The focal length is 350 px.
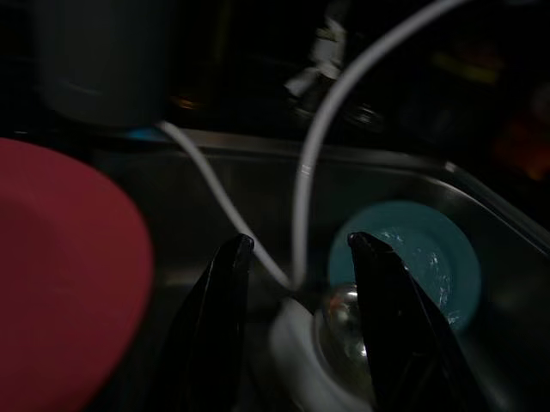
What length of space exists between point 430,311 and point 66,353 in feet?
0.412

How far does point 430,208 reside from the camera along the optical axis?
0.514m

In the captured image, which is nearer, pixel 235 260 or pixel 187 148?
pixel 235 260

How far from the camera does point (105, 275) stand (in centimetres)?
16.2

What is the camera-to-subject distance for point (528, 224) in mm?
450

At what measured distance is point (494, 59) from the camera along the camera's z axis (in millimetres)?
494

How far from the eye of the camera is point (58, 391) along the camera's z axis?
0.115 meters

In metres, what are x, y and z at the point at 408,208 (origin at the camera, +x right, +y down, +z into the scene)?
(0.196, 0.007, 0.515)

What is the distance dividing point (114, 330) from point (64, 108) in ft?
0.732

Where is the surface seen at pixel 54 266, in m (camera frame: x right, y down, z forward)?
(-0.104, 0.030, 0.167)

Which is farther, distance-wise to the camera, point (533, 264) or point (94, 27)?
point (533, 264)

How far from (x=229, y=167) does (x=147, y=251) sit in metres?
0.232

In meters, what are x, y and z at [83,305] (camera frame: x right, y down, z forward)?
(-0.080, 0.043, 0.148)

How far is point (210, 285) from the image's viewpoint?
7.9 cm

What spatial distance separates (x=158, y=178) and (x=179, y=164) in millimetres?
25

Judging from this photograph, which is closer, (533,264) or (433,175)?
(533,264)

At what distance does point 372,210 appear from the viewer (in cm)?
51.2

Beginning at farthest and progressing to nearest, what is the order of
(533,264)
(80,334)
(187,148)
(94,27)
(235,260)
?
(533,264) > (187,148) > (94,27) > (80,334) > (235,260)

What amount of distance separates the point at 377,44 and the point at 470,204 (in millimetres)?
301

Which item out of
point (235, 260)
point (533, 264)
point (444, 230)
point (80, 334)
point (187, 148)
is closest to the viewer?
point (235, 260)

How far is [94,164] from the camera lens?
313mm

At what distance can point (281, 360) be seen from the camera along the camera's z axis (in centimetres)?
38.9

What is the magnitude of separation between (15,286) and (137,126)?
0.196 metres
